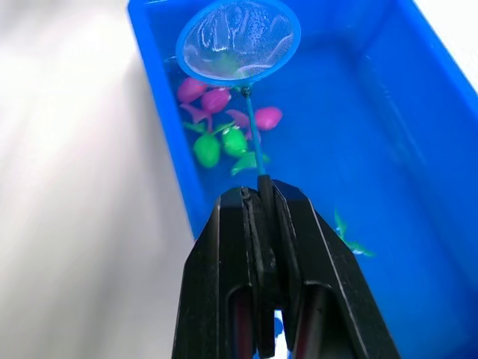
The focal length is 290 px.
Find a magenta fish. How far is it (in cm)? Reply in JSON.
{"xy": [191, 89], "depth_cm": 21.2}
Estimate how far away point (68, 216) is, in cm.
20.8
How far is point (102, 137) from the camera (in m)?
0.232
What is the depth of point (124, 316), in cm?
18.6
